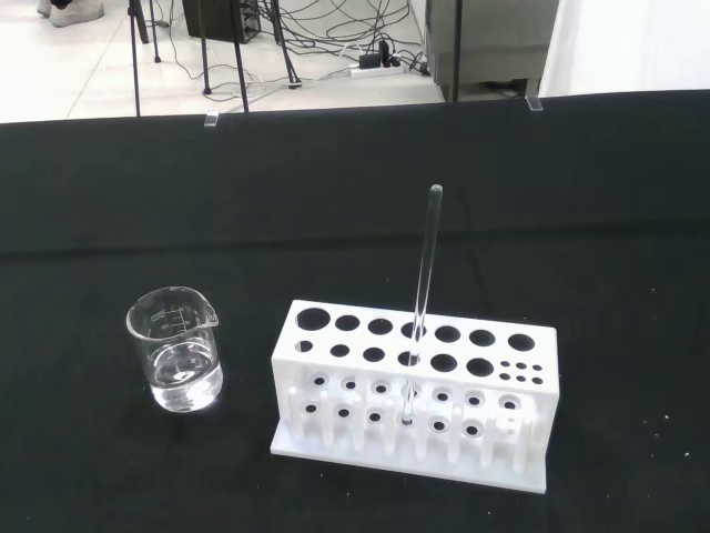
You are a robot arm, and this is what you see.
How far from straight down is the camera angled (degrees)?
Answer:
50°
